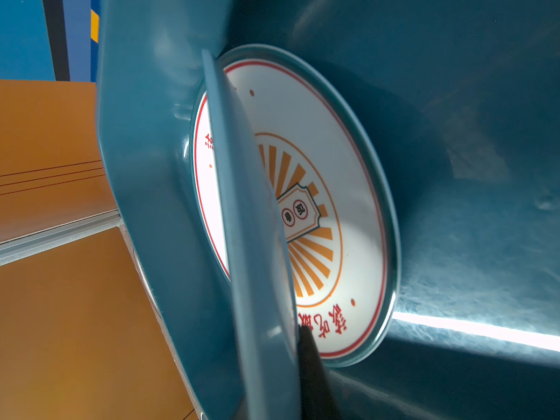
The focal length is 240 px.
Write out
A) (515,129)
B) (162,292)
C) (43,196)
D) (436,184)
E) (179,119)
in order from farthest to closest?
(43,196) > (162,292) > (179,119) > (436,184) > (515,129)

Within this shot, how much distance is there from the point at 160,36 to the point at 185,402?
92.3 centimetres

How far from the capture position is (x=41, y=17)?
167 mm

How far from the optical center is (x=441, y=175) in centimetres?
8.7

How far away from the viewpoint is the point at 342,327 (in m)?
0.124

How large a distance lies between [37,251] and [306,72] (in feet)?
2.771

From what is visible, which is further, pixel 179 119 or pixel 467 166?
pixel 179 119

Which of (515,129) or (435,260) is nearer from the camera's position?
(515,129)

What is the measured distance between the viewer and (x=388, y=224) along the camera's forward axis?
9.0 cm

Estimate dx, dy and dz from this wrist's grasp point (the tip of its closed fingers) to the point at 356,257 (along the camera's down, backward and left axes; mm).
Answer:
(-28, -10, -33)

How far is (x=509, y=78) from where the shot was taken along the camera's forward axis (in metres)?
0.067

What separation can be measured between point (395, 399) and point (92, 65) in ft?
1.114

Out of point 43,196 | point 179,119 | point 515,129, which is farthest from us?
point 43,196

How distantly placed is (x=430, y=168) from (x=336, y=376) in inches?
5.80

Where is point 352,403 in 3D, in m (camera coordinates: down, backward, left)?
(0.119, -0.157, -0.048)

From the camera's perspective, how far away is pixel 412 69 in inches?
3.26

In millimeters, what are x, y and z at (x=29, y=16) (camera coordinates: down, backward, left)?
(-124, -163, 171)

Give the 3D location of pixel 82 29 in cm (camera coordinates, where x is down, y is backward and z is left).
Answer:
(-13.2, -18.5, 15.4)

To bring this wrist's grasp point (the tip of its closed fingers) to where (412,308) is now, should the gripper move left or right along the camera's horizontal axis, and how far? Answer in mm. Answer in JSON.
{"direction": "right", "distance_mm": 62}

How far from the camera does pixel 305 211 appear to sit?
123 millimetres

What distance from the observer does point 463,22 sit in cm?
7.0

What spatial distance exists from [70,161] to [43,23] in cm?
25.4

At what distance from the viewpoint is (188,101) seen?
6.55 inches

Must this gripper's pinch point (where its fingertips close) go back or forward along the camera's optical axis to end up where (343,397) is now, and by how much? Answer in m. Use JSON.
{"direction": "forward", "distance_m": 0.067}

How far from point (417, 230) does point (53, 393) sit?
2.925 ft

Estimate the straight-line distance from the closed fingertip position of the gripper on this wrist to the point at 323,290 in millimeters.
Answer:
42

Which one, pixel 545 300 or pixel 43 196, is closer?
pixel 545 300
